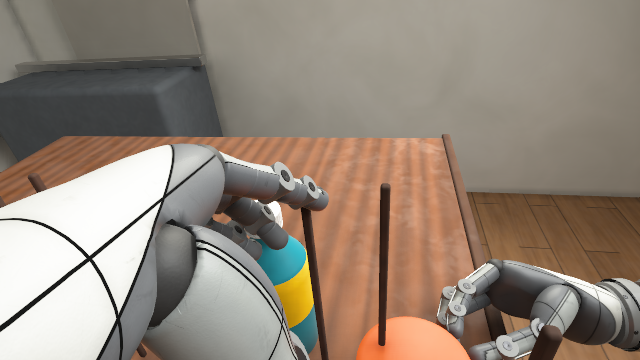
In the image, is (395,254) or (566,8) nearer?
(395,254)

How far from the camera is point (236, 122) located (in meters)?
1.940

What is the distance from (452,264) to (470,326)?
0.092 metres

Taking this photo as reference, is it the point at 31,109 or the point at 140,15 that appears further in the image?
the point at 140,15

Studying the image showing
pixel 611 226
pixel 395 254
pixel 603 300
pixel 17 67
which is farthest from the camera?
pixel 17 67

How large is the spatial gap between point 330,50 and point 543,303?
151.3cm

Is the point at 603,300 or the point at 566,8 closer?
the point at 603,300

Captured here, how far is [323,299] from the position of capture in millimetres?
434

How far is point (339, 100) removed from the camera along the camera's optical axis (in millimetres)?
1766

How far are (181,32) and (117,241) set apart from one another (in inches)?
73.55

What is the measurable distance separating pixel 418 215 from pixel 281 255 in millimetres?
311

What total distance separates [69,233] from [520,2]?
174.5 cm

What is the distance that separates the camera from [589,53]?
146.2 cm

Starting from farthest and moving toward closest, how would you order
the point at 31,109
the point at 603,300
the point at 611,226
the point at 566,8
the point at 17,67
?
the point at 17,67, the point at 611,226, the point at 31,109, the point at 566,8, the point at 603,300

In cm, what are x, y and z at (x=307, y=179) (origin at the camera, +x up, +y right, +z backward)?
(0.0, -0.7, -20.5)

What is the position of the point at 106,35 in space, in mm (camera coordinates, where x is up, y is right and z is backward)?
(720, -1064, -1752)

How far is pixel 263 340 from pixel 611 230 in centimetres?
201.7

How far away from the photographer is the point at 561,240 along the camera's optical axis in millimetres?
1565

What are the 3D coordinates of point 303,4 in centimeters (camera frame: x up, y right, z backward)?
(77.5, -7.3, -155.2)

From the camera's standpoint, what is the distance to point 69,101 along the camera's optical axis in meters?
1.448

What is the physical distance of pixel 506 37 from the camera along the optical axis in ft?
4.867

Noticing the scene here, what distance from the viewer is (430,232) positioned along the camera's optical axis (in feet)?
1.703

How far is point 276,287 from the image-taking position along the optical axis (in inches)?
11.92
